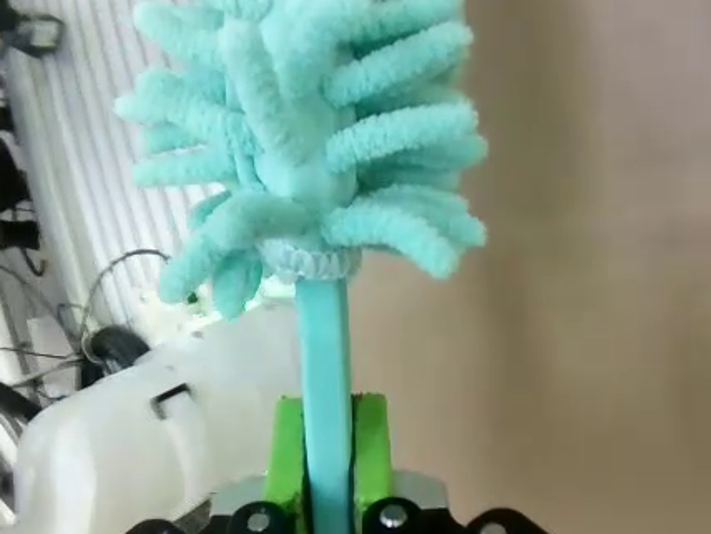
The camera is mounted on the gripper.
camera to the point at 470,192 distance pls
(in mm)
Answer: The point at 470,192 sits about 276 mm away.
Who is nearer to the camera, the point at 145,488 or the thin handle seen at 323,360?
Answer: The thin handle seen at 323,360 is closest.
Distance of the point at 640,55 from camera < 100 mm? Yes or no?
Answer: no
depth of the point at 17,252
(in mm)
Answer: It's about 701 mm away.
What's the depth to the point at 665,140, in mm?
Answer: Close to 226 mm.
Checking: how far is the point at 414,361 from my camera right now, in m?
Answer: Maybe 0.310 m.
